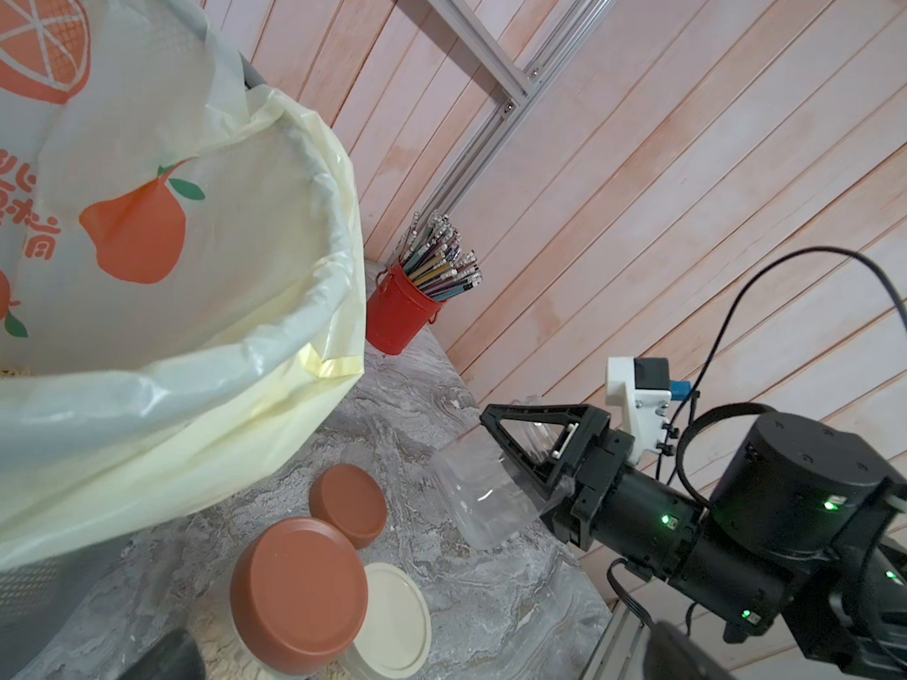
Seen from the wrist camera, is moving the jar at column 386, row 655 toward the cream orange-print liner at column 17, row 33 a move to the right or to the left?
Left.
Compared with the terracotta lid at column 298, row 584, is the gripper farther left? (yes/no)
No.
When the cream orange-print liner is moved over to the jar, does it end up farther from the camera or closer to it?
Farther.
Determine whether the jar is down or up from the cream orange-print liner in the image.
Down.
